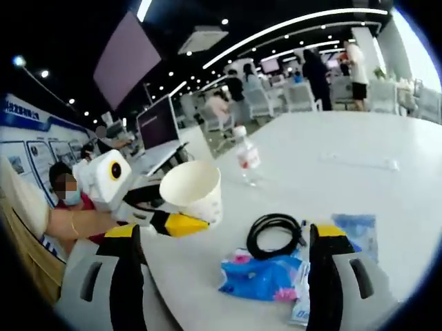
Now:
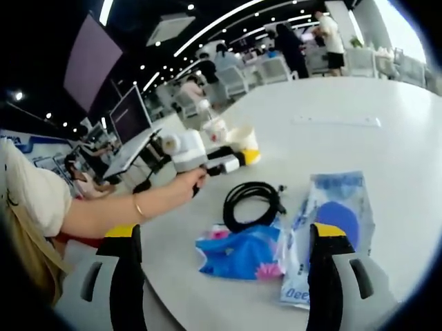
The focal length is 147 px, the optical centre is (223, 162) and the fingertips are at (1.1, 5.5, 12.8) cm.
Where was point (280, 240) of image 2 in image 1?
[300, 270]
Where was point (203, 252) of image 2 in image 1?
[225, 273]
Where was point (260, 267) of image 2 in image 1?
[278, 291]
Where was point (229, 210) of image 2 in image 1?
[253, 237]
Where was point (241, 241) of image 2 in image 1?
[264, 267]
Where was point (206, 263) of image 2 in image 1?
[225, 283]
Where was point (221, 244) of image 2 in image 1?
[245, 268]
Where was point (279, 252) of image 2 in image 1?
[297, 280]
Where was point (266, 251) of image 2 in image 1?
[286, 278]
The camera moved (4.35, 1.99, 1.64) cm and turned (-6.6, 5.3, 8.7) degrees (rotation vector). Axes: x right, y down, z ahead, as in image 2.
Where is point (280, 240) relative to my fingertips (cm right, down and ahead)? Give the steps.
Same point in image 1: (300, 270)
Lens distortion: too large to triangulate
Depth: about 15.1 cm
Right of the camera: about 6.9 cm
Down from the camera: about 9.5 cm
From the fingertips = (right, down, depth) - fingertips = (6.9, 9.5, 15.1) - (1.1, 5.5, 12.8) = (5.8, 4.0, 2.3) cm
Would the fingertips close on that exact spot? no
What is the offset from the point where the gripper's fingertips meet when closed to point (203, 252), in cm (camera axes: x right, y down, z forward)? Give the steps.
Same point in image 1: (225, 273)
Lens distortion: too large to triangulate
Depth: about 19.5 cm
Right of the camera: about -3.1 cm
Down from the camera: about 13.8 cm
From the fingertips = (right, down, depth) - fingertips = (-3.1, 13.8, 19.5) - (1.1, 5.5, 12.8) = (-4.2, 8.3, 6.7) cm
Would the fingertips close on that exact spot? no
